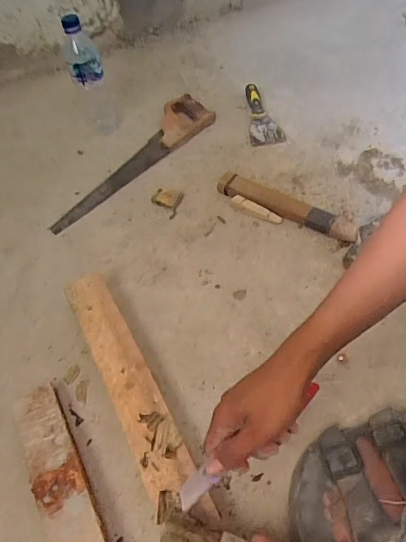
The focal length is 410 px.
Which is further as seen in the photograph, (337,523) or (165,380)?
(165,380)

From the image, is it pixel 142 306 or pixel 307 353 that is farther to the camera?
pixel 142 306

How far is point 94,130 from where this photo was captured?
891mm

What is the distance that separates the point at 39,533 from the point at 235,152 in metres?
0.714

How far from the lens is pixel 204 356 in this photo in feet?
1.874

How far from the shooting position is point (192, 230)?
719 mm

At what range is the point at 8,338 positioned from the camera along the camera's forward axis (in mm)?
608

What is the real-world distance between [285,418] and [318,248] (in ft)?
1.231

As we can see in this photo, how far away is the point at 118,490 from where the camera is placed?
0.474 m

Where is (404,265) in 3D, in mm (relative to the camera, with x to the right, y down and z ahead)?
(173, -5, 351)

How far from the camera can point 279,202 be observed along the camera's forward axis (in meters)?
0.714

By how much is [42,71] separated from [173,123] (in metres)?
0.452

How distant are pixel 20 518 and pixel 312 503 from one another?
32.9 cm

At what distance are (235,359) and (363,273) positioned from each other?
0.260 meters

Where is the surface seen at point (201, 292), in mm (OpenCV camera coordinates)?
(-3, 33, 633)

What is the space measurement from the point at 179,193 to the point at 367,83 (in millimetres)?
540

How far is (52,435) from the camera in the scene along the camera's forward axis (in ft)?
1.602

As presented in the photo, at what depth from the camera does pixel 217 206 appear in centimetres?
74.8

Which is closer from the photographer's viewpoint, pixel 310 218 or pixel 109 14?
pixel 310 218

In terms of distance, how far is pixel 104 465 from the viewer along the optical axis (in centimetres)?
49.1

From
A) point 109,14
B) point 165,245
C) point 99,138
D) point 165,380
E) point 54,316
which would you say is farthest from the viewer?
point 109,14

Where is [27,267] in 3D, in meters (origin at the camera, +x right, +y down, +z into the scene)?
(-0.298, -0.006, 0.697)

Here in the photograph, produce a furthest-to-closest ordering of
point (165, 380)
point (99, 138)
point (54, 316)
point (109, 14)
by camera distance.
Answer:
point (109, 14) > point (99, 138) > point (54, 316) > point (165, 380)
